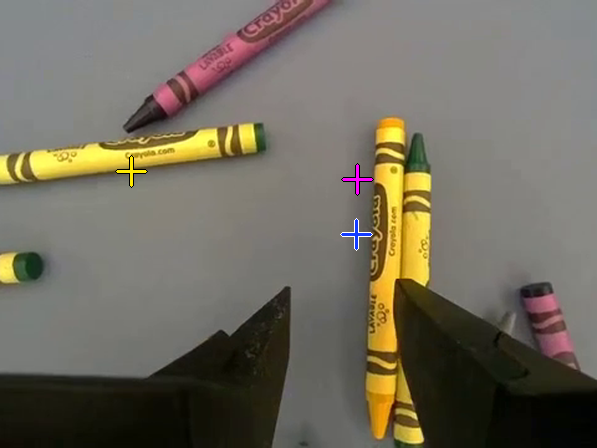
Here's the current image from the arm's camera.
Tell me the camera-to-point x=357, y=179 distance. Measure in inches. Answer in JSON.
{"answer_in": 5.0}

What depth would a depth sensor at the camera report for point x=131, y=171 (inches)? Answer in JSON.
{"answer_in": 4.8}

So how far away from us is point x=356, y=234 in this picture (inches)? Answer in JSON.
{"answer_in": 4.9}

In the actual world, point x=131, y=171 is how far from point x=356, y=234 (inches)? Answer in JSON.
{"answer_in": 2.8}

